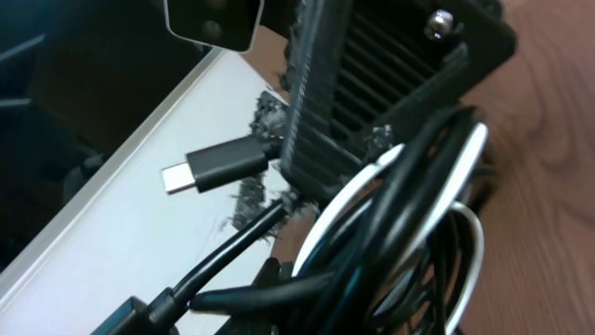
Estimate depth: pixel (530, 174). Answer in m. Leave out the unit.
0.408
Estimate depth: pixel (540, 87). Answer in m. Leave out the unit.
0.492
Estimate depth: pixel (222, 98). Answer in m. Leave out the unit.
0.774
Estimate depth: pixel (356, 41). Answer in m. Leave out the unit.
0.085
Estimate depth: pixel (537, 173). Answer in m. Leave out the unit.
0.402
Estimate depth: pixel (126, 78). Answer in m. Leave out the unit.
0.956
